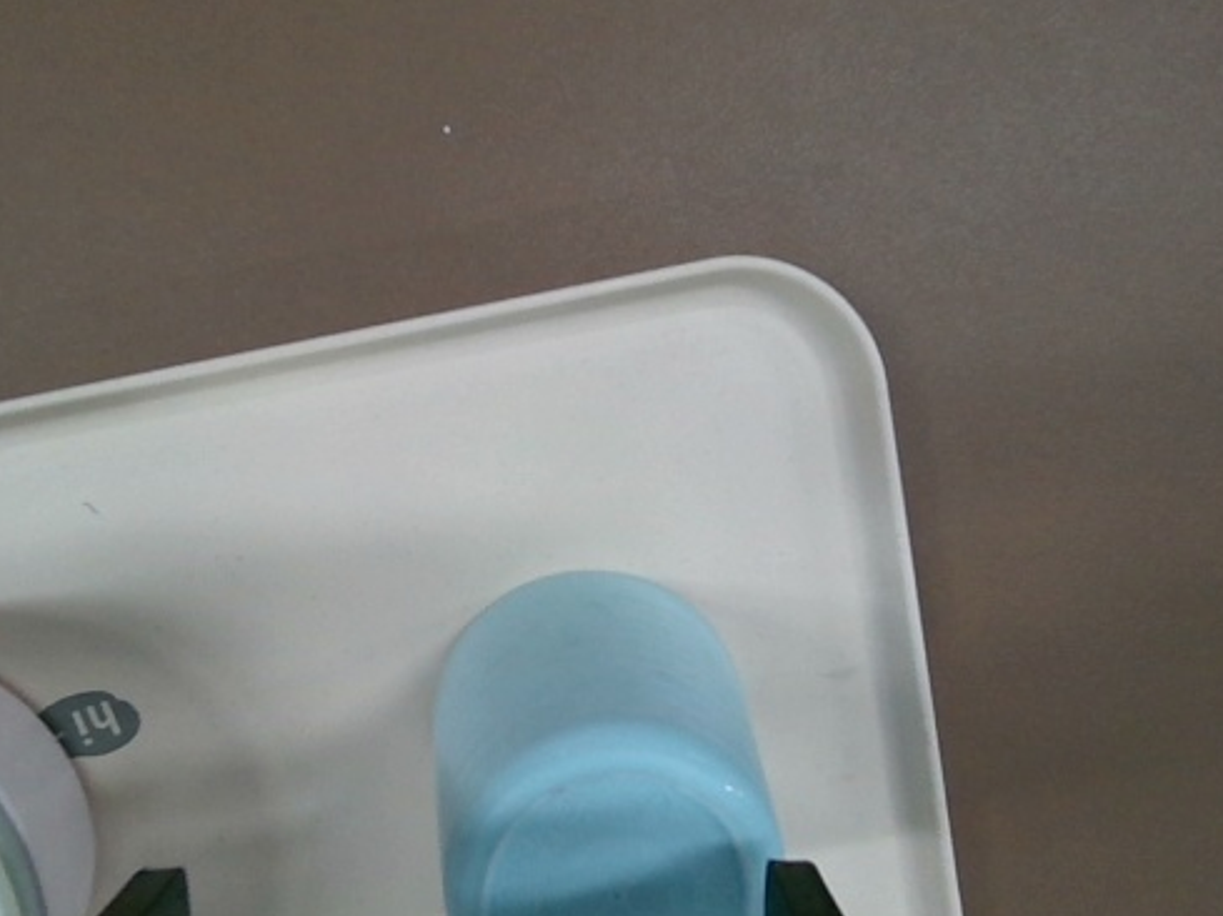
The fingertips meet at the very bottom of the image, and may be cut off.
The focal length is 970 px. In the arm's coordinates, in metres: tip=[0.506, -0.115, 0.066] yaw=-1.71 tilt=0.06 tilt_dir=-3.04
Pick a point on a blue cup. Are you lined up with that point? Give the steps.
Blue cup: at (601, 844)
Spot straight below the gripper: (482, 883)
Offset right in the image ≈ 0.020 m
Offset up in the image ≈ 0.012 m
Image right, in the arm's axes = (cos(yaw), sin(yaw)) = (cos(-1.71), sin(-1.71)) = (-0.139, -0.990)
Image up, in the arm's axes = (-sin(yaw), cos(yaw)) = (0.990, -0.139)
Move = offset right * image right + offset up * image up = 0.020 * (-0.139, -0.990) + 0.012 * (0.990, -0.139) = (0.009, -0.021) m
Goal = tip + move = (0.506, -0.115) + (0.009, -0.021) = (0.515, -0.136) m
Length of the move = sqrt(0.009^2 + (-0.021)^2) = 0.023 m
Lined up (within 0.02 m)? 0.023 >= 0.02, so no
